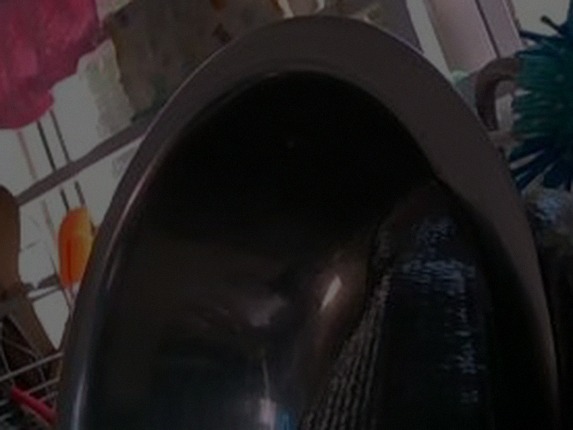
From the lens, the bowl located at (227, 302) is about 17.7 centimeters away.
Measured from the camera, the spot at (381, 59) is 11.1 centimeters away.
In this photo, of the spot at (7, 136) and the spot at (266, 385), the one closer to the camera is the spot at (266, 385).
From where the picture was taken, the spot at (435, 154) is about 9.7 centimeters away.
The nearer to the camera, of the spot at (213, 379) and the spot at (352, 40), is the spot at (352, 40).
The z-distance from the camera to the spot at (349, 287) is 16.6 centimeters.
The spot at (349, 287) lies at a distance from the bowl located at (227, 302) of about 2.7 centimeters.
